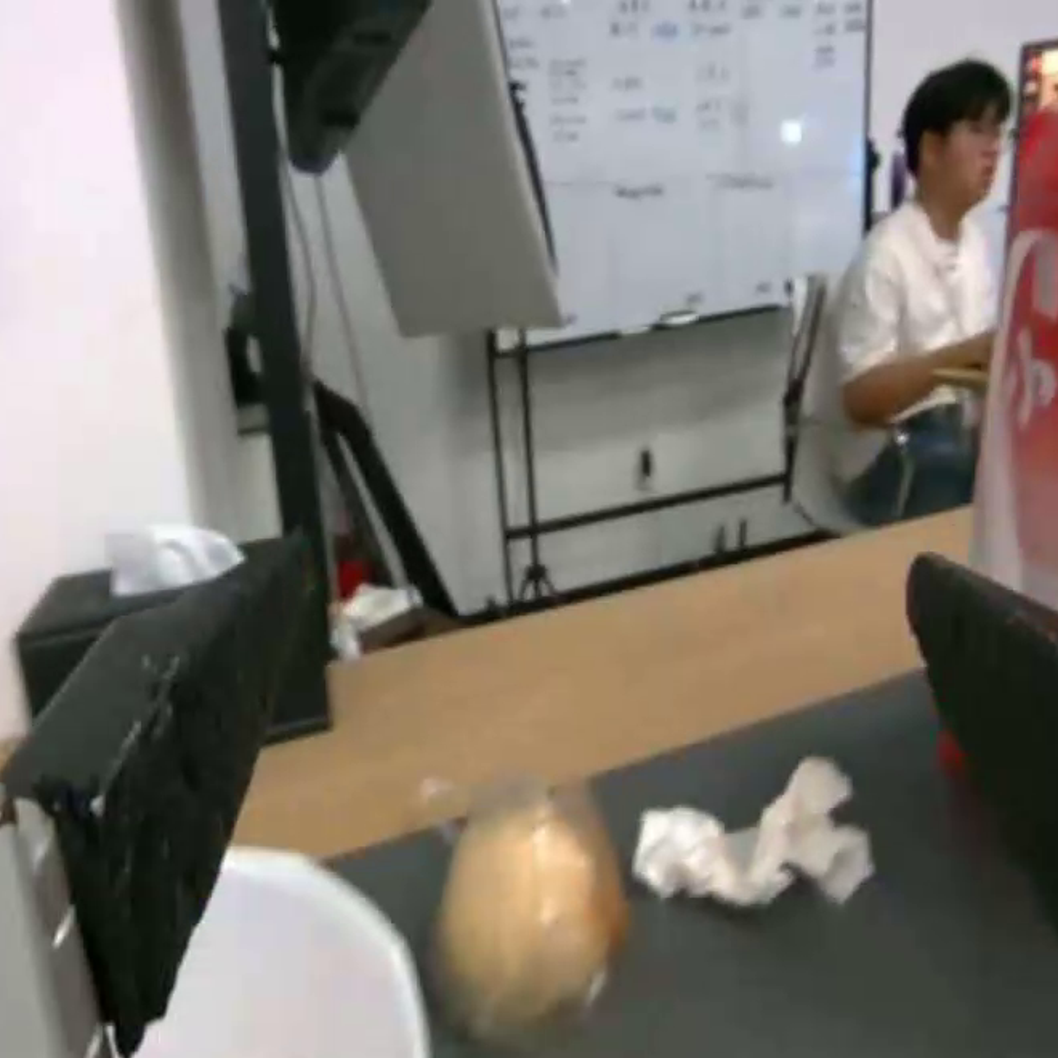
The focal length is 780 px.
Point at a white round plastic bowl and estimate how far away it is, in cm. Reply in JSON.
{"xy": [297, 983], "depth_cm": 25.7}
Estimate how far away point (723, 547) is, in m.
3.438
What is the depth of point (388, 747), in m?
0.560
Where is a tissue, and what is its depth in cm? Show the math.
Location: (686, 855)
Opposite edges: (649, 889), (841, 825)
Size in pixels = √((841 - 649)² + (889 - 825)²) = 202 px
Physical size ≈ 9.9 cm
Distance = focal length × physical size / size in pixels = 780 × 9.9 / 202 = 38.2 cm
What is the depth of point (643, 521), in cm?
331.0
